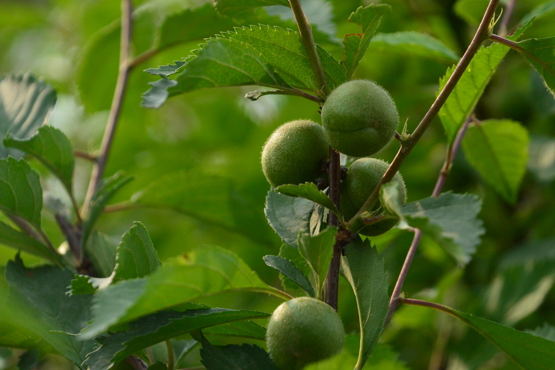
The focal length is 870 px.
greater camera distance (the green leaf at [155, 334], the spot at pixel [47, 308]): The spot at pixel [47, 308].
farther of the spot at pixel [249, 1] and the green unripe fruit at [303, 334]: The spot at pixel [249, 1].
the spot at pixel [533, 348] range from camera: 314 millimetres.
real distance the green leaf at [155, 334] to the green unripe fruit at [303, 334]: 51 millimetres.
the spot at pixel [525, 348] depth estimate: 316 millimetres.
